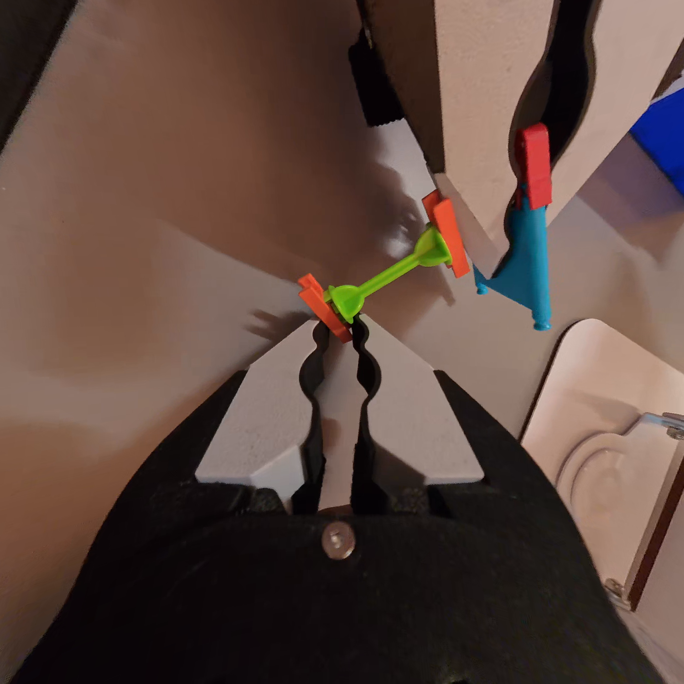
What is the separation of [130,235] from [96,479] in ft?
0.368

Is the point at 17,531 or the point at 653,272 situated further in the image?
the point at 653,272

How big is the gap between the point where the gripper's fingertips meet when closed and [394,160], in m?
0.090

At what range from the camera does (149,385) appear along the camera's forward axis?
135mm

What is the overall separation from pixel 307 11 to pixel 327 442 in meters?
0.219

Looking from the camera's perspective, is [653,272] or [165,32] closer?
[165,32]

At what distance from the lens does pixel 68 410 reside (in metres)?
0.127

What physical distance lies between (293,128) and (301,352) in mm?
118

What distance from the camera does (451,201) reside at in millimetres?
97

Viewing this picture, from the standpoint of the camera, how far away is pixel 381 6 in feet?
0.198

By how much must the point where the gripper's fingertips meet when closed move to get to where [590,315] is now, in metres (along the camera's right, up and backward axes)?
(0.183, 0.005, -0.059)

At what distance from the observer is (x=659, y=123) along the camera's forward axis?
18.9cm

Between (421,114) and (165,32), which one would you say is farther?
(165,32)

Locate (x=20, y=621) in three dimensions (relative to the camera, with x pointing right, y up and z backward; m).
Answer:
(-0.144, -0.125, -0.128)

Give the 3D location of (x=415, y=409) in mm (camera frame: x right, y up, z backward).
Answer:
(20, -19, -80)

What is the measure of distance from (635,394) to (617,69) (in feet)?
0.827

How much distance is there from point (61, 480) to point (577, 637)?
182 millimetres

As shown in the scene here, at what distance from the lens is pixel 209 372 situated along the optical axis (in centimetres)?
14.2

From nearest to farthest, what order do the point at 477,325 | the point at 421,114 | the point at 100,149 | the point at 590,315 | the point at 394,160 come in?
1. the point at 421,114
2. the point at 100,149
3. the point at 394,160
4. the point at 477,325
5. the point at 590,315

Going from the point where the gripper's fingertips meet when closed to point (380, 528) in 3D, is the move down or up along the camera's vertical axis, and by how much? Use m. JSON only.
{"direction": "down", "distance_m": 0.048}

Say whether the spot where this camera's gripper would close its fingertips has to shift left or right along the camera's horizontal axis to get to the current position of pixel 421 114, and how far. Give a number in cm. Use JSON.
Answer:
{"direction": "right", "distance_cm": 2.0}

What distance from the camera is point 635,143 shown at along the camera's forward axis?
0.681 ft

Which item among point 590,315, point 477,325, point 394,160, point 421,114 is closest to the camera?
point 421,114

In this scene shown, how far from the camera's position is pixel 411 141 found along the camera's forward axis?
160 mm

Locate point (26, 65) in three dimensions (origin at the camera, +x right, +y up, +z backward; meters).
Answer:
(-0.119, 0.104, -0.108)

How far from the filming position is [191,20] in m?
0.126

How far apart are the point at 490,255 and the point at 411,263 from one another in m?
0.032
